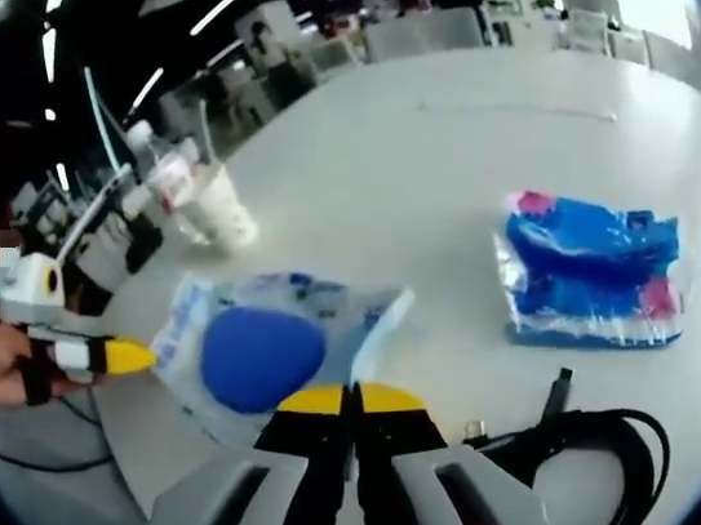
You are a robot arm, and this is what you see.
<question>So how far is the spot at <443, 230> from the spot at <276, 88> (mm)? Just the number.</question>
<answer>3580</answer>
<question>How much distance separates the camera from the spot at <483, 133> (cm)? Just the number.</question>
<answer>25.2</answer>
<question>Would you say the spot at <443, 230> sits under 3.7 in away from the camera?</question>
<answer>Nope.</answer>
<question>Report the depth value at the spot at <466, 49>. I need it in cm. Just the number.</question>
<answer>61.1</answer>
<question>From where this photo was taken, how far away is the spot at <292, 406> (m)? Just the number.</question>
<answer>0.084</answer>
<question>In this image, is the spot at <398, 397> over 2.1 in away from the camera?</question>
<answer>Yep.</answer>
